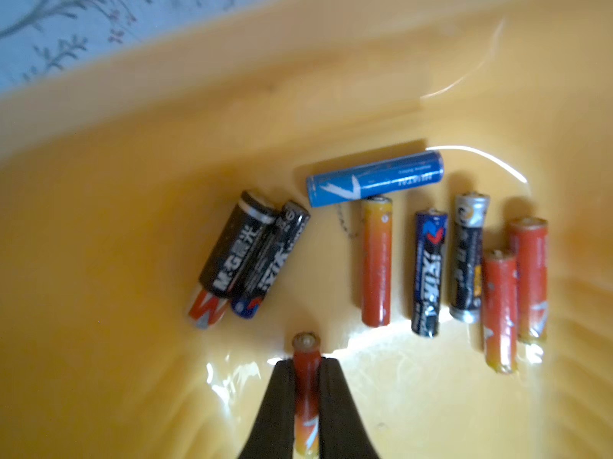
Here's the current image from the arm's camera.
Give the depth of the spot at pixel column 474, row 241 relative to the camera. Answer in a sentence. Answer: Looking through the camera, the spot at pixel column 474, row 241 is about 8.2 centimetres away.
Give the depth of the spot at pixel column 356, row 181 relative to the camera. Answer in a sentence. Answer: Looking through the camera, the spot at pixel column 356, row 181 is about 7.8 centimetres away.
Give the depth of the spot at pixel column 333, row 365 relative to the camera. Answer in a sentence. Answer: Looking through the camera, the spot at pixel column 333, row 365 is about 8.6 centimetres away.
Give the depth of the spot at pixel column 519, row 230 relative to the camera. Answer in a sentence. Answer: Looking through the camera, the spot at pixel column 519, row 230 is about 8.1 centimetres away.
Give the depth of the spot at pixel column 257, row 234 relative to the camera. Answer in a sentence. Answer: Looking through the camera, the spot at pixel column 257, row 234 is about 8.2 centimetres away.
Give the depth of the spot at pixel column 238, row 299 relative to the camera. Answer in a sentence. Answer: Looking through the camera, the spot at pixel column 238, row 299 is about 8.9 centimetres away.
